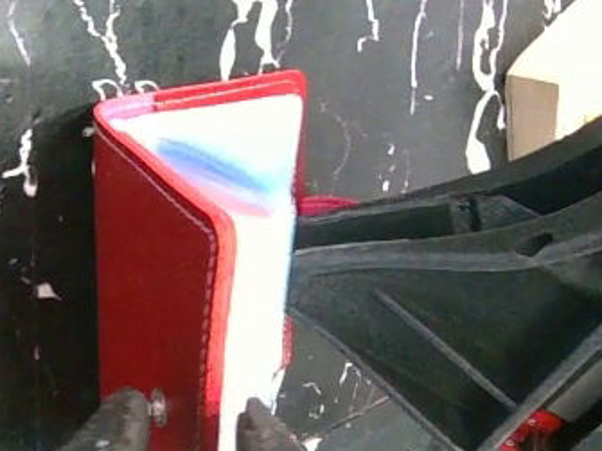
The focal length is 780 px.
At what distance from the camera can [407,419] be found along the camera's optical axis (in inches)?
14.94

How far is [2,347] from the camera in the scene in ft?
0.627

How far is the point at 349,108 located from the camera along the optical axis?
0.890 ft

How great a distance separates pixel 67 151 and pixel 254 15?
0.070 meters

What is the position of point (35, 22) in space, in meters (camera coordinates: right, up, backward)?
(-0.060, 0.046, -0.175)

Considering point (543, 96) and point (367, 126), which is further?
point (543, 96)

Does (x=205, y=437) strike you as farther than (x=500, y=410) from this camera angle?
No

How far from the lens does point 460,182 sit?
9.27 inches

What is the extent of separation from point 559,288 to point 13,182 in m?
0.133

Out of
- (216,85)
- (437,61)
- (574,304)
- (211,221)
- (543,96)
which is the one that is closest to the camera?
(211,221)

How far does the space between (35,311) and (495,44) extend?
217mm

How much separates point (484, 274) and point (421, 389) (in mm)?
42

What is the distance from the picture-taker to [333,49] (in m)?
0.256

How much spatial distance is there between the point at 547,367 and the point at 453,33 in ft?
0.489

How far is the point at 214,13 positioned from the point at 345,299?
0.086 meters

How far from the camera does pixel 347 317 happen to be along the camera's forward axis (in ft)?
0.730

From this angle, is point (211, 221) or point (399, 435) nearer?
point (211, 221)

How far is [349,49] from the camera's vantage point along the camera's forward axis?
0.262 metres

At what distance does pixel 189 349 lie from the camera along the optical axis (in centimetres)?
15.0

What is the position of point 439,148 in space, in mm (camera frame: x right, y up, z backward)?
(53, 30, -322)

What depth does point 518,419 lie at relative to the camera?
0.199m

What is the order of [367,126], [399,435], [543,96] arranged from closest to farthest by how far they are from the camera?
[367,126], [543,96], [399,435]

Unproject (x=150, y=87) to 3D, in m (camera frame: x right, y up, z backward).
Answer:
(-0.040, 0.036, -0.205)
